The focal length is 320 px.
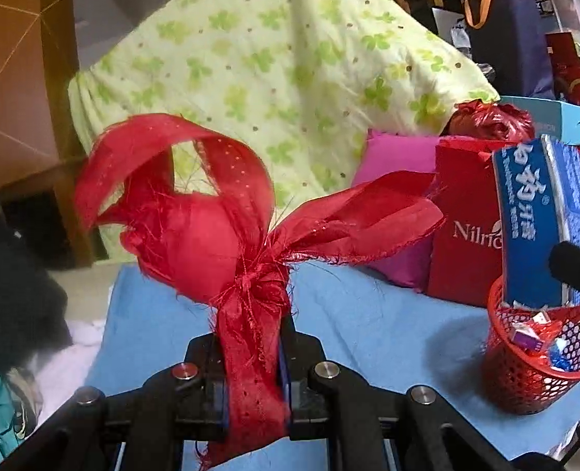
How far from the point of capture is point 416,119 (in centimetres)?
84.0

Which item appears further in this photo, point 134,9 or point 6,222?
point 134,9

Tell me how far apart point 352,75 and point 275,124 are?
0.38 meters

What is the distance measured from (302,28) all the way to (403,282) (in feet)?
3.19

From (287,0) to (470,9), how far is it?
754mm

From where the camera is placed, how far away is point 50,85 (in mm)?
802

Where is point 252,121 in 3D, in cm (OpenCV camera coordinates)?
(-13.7, -43.9, 116.1)

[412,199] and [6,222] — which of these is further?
[6,222]

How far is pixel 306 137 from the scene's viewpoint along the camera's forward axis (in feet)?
3.92

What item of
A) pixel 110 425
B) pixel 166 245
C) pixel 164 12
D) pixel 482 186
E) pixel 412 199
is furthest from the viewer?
pixel 164 12

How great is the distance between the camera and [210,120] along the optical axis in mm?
1129

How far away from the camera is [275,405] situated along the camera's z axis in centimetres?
8.0

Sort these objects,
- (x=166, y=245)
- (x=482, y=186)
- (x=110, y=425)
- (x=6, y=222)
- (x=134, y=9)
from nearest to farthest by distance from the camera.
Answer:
1. (x=110, y=425)
2. (x=166, y=245)
3. (x=482, y=186)
4. (x=6, y=222)
5. (x=134, y=9)

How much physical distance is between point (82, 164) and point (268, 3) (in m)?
1.00

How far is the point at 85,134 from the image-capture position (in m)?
1.00

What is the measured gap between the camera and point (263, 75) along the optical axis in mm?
1127

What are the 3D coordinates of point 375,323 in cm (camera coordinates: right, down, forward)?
(17.9, 17.9, 62.2)

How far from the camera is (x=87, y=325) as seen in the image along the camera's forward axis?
71.0cm

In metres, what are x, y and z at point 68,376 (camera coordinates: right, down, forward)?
(-0.484, 0.327, 0.533)

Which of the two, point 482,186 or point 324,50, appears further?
point 324,50

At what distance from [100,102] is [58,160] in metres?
0.30

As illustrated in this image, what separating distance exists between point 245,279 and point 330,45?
1.08m

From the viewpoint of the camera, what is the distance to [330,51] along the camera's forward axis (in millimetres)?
945
